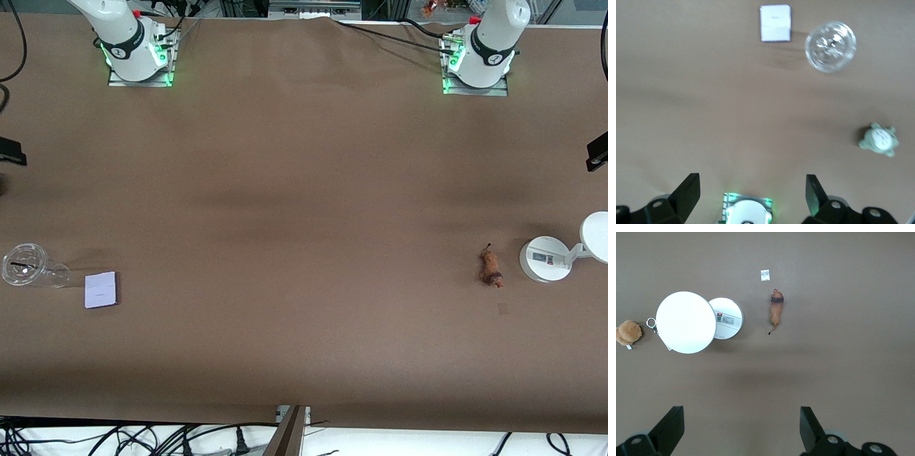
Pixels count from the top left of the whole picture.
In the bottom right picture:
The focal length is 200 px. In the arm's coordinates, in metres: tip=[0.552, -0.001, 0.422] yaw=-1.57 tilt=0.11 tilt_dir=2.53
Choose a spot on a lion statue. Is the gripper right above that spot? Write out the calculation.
Lion statue: pixel (777, 311)
Going straight down, the gripper lands at: (760, 332)
Offset right in the image ≈ 0.046 m
Offset up in the image ≈ 0.064 m
Image right, in the arm's axes = (cos(yaw), sin(yaw)) = (cos(-1.57), sin(-1.57)) = (0.001, -1.000)
Image up, in the arm's axes = (-sin(yaw), cos(yaw)) = (1.000, 0.001)
Move = offset right × image right + offset up × image up = 0.046 × (0.001, -1.000) + 0.064 × (1.000, 0.001) = (0.064, -0.046) m
New position = tip + move = (0.552, -0.001) + (0.064, -0.046) = (0.616, -0.047) m
Distance to move = √(0.064² + (-0.046)²) = 0.079 m
Lined up (within 0.02 m)? 0.079 ≥ 0.02, so no
